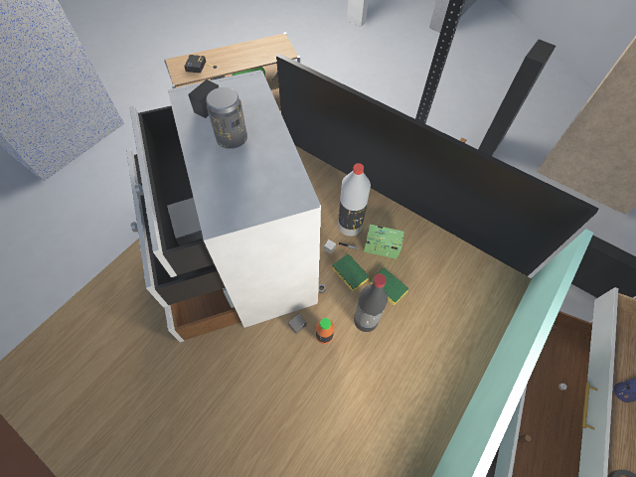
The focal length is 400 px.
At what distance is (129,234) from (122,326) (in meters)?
1.252

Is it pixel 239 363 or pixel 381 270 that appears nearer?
pixel 239 363

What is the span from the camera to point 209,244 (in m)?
0.782

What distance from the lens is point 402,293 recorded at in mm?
1252

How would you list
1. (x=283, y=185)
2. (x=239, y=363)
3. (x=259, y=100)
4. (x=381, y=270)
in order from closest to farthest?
(x=283, y=185) → (x=259, y=100) → (x=239, y=363) → (x=381, y=270)

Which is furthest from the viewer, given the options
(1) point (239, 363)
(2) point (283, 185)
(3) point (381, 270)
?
(3) point (381, 270)

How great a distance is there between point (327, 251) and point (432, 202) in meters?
0.488

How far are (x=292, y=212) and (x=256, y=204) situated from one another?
2.99 inches

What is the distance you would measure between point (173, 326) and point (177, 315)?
5.6cm

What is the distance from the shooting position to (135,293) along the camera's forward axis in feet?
4.172

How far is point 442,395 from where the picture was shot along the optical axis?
112.6 centimetres

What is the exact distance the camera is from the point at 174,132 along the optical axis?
3.490 feet

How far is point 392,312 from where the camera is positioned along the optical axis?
49.18 inches

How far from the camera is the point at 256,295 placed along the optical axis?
1.055 metres

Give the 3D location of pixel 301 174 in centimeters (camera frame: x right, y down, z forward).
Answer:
(-3.5, -13.7, 85.0)

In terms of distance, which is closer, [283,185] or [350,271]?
[283,185]

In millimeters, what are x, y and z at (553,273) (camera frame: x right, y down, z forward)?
(653, 98, 1105)

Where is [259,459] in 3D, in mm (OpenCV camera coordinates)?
(-152, 578, 1040)

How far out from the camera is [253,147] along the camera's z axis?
88.8 cm

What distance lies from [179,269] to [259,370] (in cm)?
45.5

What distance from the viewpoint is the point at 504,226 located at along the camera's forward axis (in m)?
1.398

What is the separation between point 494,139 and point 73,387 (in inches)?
100.45
